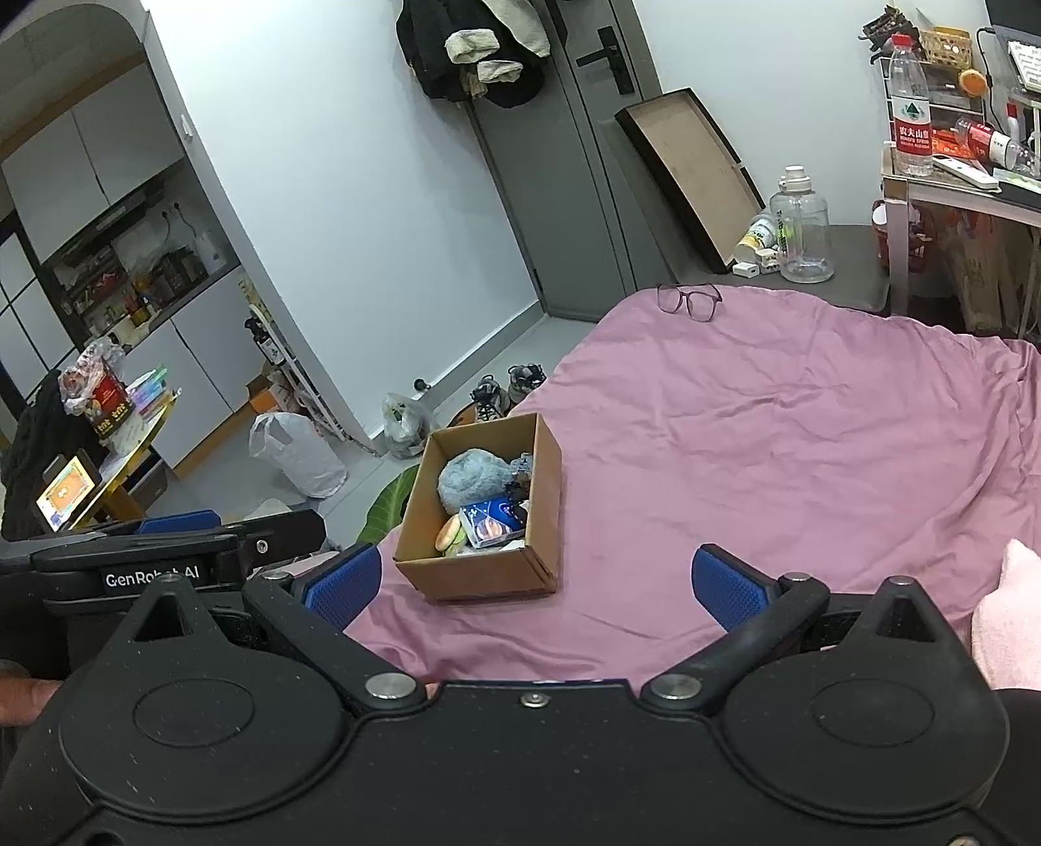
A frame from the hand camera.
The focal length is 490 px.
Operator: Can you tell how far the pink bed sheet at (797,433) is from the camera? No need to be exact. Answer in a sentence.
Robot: From the viewpoint of this photo, the pink bed sheet at (797,433) is 53 cm away.
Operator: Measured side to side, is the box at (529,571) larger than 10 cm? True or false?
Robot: True.
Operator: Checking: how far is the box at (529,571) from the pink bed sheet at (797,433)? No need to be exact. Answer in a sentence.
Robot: A straight line from the box at (529,571) to the pink bed sheet at (797,433) would be 35 cm long.
